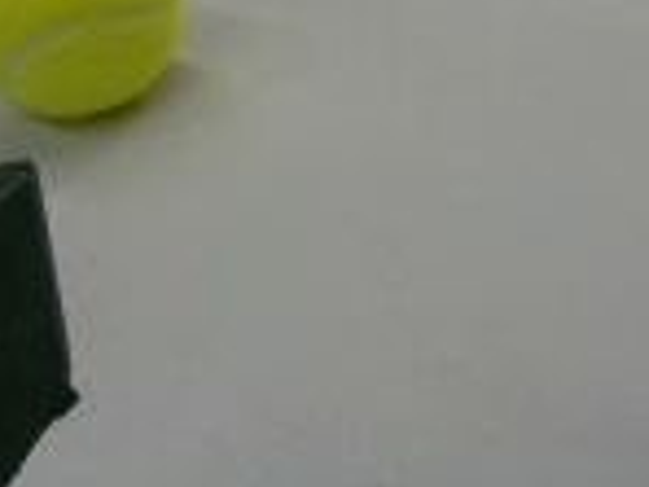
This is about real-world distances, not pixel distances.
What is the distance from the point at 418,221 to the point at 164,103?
0.10 metres

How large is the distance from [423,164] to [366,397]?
0.08 m

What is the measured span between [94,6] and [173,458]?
0.13 metres

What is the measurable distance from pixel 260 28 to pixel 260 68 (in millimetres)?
28

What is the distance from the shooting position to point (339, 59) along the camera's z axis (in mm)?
299

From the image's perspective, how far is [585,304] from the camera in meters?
0.20

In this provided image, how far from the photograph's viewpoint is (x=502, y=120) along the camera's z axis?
25.9 centimetres

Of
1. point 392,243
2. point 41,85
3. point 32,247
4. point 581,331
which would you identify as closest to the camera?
point 32,247

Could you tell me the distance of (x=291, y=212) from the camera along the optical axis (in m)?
0.24

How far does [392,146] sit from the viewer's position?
0.844 ft

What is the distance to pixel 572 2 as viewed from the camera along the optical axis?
0.31 metres

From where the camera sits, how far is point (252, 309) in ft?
0.71

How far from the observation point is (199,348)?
0.688 feet

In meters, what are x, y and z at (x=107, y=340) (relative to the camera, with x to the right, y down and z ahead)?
(-0.046, 0.021, 0.216)

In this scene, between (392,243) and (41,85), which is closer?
(392,243)

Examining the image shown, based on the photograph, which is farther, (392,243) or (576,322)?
(392,243)

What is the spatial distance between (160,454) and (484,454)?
2.44 inches

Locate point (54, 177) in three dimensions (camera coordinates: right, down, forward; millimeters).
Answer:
(-72, -18, 271)

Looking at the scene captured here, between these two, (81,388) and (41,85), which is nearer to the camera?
(81,388)

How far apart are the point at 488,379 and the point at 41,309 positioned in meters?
0.12

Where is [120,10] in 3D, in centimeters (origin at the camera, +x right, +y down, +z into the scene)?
(-5.3, -6.2, 26.1)

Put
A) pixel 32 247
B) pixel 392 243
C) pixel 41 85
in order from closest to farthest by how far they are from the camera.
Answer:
1. pixel 32 247
2. pixel 392 243
3. pixel 41 85

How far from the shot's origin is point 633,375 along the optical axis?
0.596 ft
